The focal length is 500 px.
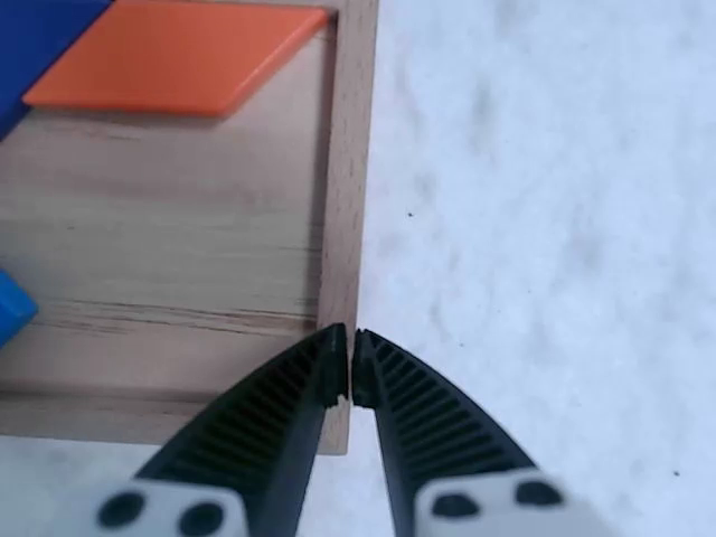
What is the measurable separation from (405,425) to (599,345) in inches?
2.88

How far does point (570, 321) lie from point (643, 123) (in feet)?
0.18

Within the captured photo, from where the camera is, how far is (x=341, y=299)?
0.13 metres

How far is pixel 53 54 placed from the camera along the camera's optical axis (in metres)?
0.12

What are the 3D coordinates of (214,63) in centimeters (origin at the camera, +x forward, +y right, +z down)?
(11.9, -3.7, -4.8)

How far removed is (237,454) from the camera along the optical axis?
0.09 m

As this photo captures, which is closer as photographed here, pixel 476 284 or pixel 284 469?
pixel 284 469

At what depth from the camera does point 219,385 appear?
0.447ft

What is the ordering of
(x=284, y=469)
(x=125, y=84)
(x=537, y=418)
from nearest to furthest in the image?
(x=284, y=469) → (x=125, y=84) → (x=537, y=418)

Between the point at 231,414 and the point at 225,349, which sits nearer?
the point at 231,414

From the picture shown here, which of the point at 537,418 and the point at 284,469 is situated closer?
the point at 284,469

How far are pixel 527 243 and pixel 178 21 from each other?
0.334ft

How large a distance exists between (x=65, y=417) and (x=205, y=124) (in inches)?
3.34

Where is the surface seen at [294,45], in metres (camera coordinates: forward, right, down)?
(0.121, -0.018, -0.053)

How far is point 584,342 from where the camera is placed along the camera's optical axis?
139 millimetres

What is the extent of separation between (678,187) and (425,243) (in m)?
0.07

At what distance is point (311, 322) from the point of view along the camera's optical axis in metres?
0.13

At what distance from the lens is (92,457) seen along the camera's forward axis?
0.464 feet

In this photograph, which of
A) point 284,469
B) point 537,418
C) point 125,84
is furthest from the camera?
point 537,418

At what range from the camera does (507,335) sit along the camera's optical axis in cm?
13.9

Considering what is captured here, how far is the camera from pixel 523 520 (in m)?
0.07

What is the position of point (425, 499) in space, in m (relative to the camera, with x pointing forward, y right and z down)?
(0.074, 0.008, 0.034)
